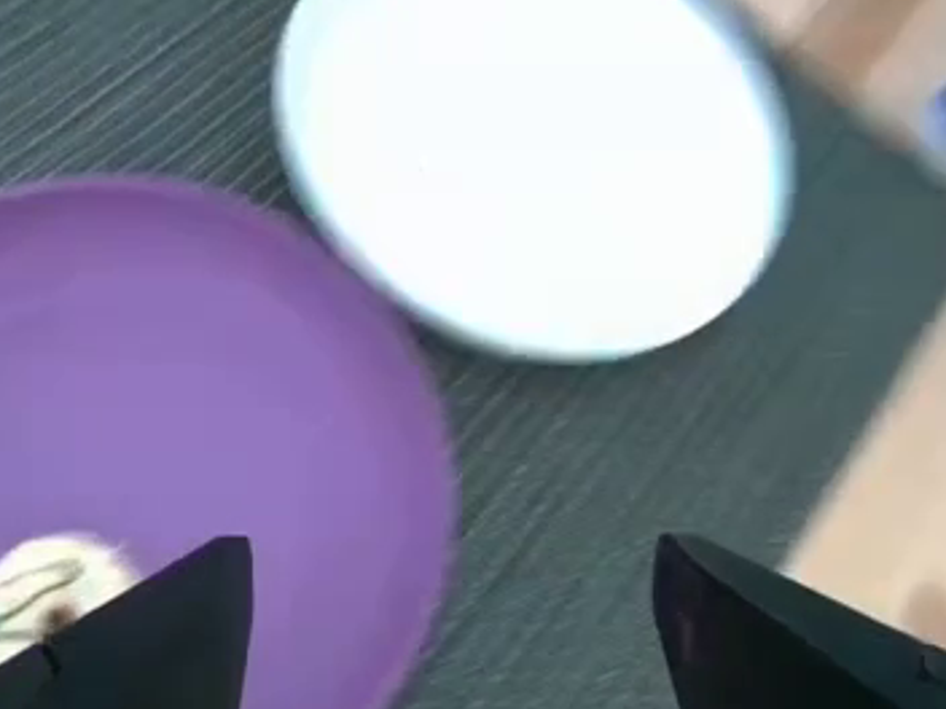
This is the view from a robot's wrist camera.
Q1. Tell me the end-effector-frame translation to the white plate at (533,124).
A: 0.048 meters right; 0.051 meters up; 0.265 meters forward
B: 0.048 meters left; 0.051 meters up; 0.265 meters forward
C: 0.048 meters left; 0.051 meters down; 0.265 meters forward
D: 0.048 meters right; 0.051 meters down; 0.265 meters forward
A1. A

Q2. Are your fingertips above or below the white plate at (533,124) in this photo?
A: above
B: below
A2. B

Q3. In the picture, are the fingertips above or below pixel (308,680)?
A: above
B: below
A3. A

